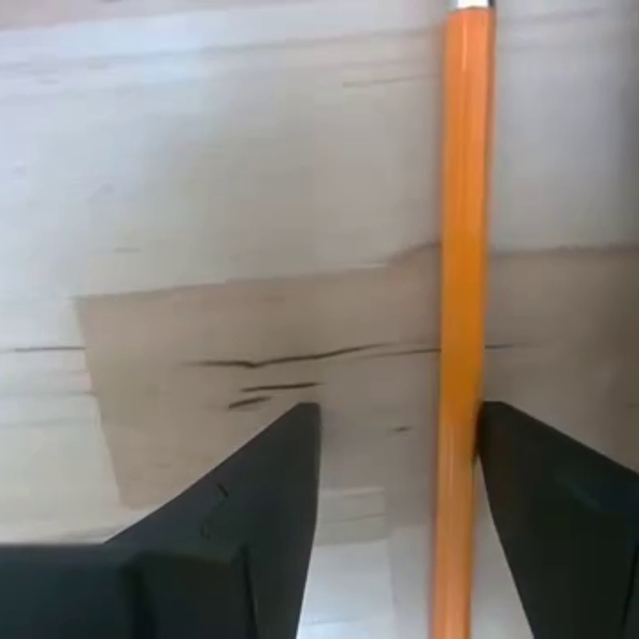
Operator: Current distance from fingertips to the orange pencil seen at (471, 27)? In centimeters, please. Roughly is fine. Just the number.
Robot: 7
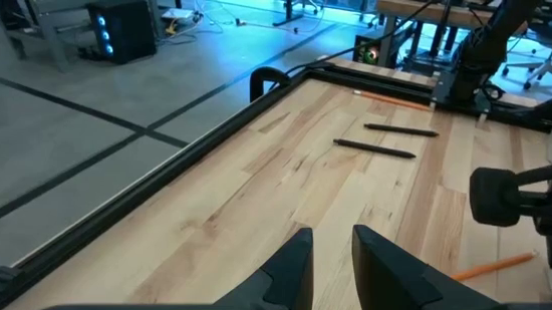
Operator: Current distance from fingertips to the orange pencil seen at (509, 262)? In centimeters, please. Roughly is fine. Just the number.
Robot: 38
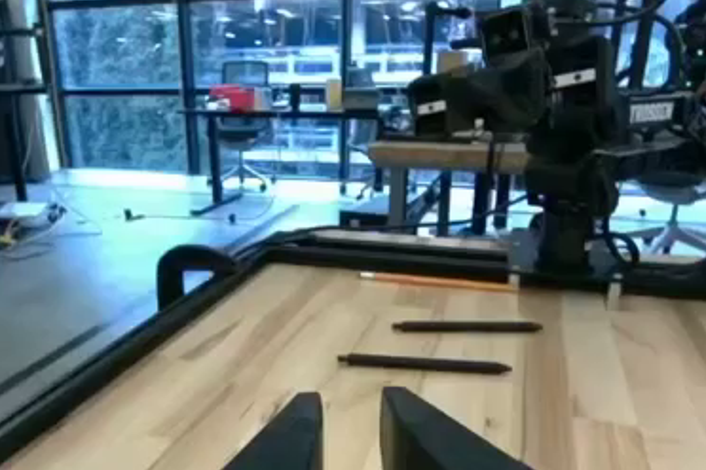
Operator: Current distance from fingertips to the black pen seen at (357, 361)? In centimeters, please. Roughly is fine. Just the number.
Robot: 43
